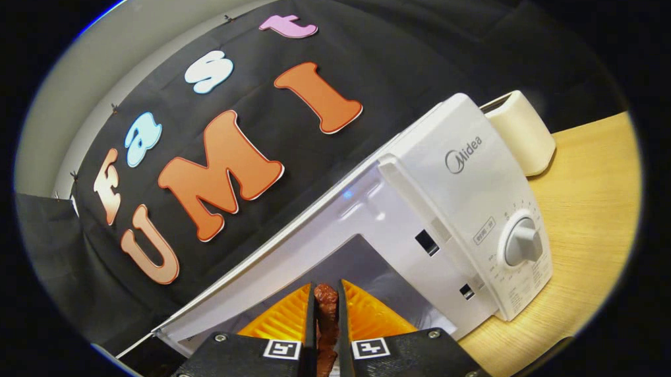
From the lens, the microwave oven at pixel x=461, y=199 is about 10.0 centimeters away.
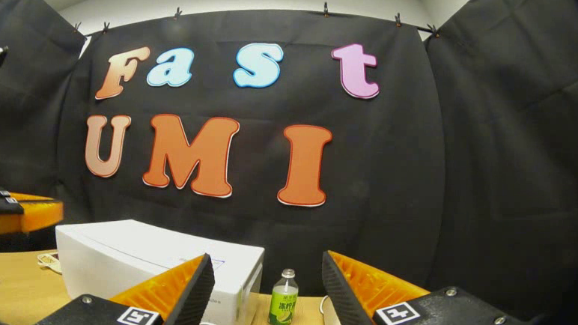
From the lens, the microwave at pixel x=113, y=260 is about 30.1 centimeters away.
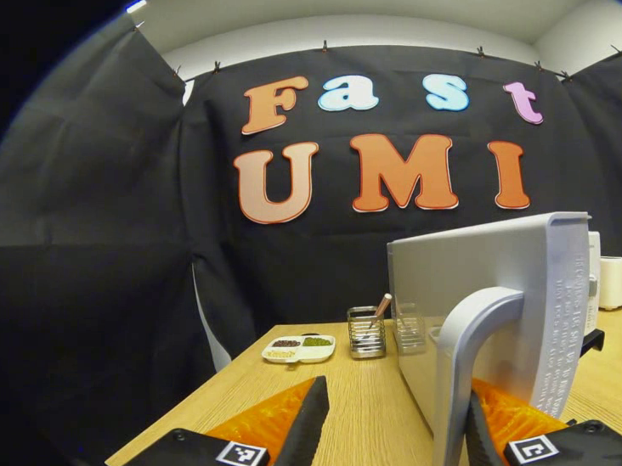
From the lens, the microwave door at pixel x=491, y=292 is about 10.1 centimeters away.
